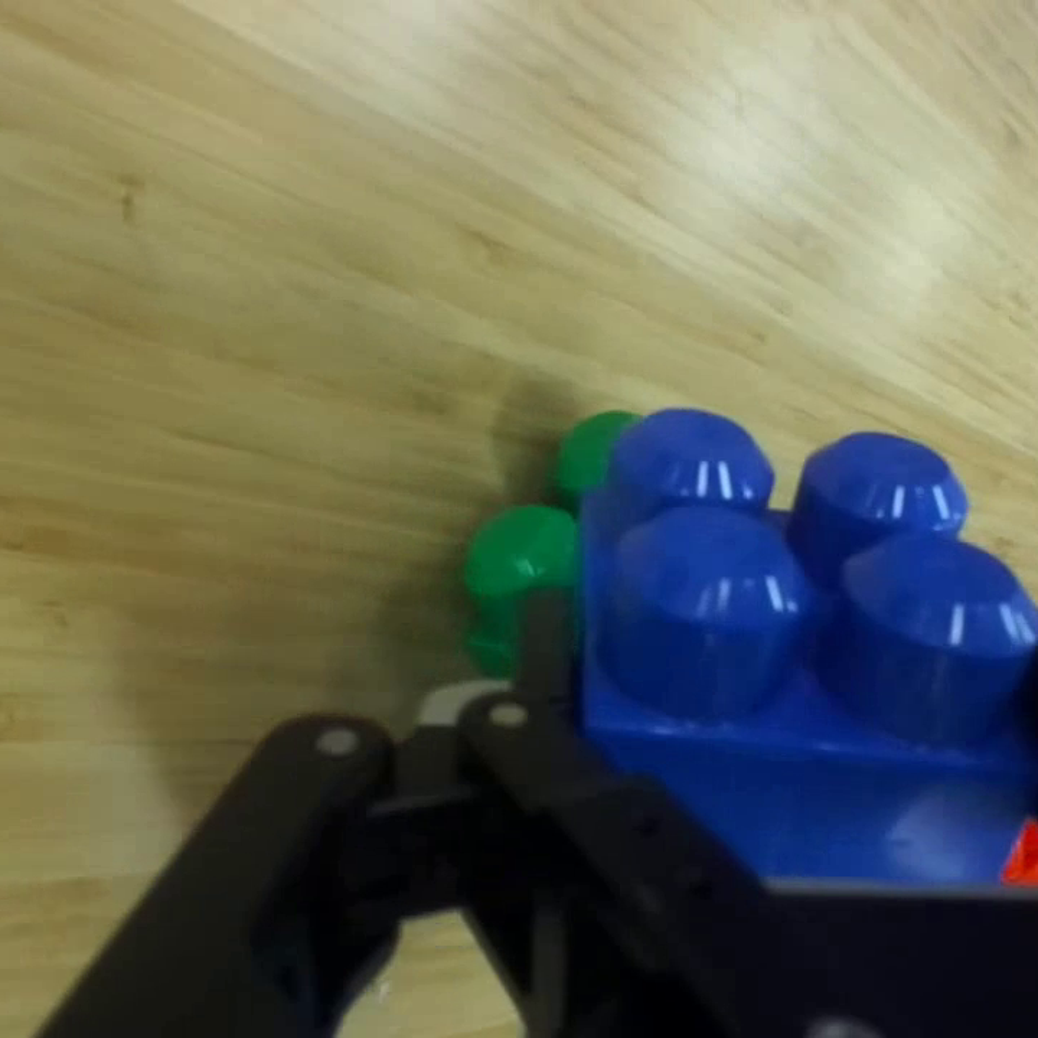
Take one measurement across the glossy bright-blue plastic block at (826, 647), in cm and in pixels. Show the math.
True size ≈ 6.0 cm
Opposite edges: (584, 647), (1035, 647)
Apparent size = 1035 - 584 = 451 px
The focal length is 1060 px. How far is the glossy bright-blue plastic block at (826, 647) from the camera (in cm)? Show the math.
Depth = focal length × true size / apparent size = 1060 × 6.0 / 451 = 14.1 cm
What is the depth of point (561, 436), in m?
0.243
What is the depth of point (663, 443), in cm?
16.9
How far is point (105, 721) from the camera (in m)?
0.180
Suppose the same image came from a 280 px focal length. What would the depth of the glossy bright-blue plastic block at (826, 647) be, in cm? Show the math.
Depth = focal length × true size / apparent size = 280 × 6.0 / 451 = 3.7 cm
